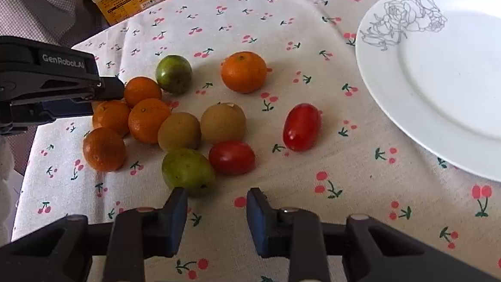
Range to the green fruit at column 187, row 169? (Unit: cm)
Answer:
17.4
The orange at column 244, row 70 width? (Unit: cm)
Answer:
3.2
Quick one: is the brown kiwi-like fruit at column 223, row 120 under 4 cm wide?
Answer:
Yes.
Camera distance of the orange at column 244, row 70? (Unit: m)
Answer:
0.216
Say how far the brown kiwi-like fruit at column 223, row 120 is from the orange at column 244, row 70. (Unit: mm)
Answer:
44
